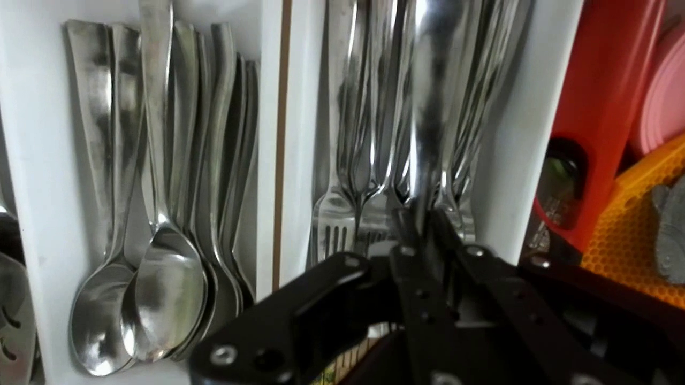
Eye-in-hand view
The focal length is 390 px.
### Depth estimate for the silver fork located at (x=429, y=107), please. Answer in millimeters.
Estimated at 213 mm.

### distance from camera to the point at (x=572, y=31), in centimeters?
I'd say 17 cm.

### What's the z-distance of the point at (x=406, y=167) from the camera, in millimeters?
229 mm, roughly.

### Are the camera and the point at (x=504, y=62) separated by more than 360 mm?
No.

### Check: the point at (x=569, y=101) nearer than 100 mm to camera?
No.

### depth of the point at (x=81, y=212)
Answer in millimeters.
About 228 mm.

